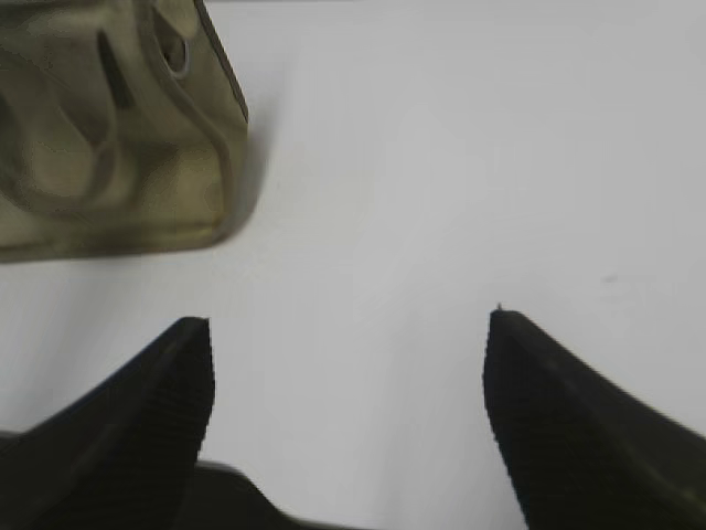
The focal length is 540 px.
How far should the hand move laterally to line up with the bag at [110, 133]? (in cm) Return JSON. Positive means right.
=> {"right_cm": -16.6}
Give me the depth of the bag at [110, 133]. (in cm) Return JSON.
=> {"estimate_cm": 39.0}
